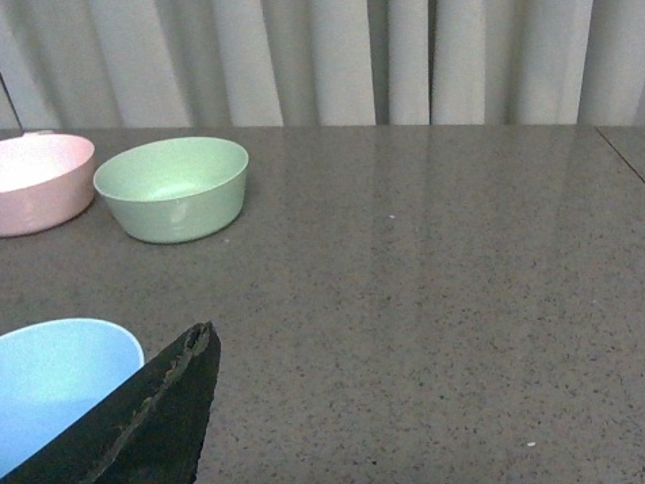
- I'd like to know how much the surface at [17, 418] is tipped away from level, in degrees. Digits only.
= 74
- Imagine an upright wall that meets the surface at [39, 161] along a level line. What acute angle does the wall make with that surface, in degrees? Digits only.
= 29
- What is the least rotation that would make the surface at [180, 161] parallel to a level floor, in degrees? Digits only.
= 74
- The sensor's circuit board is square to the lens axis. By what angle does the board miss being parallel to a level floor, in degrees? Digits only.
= 57
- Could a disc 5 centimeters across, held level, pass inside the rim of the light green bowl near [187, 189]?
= yes
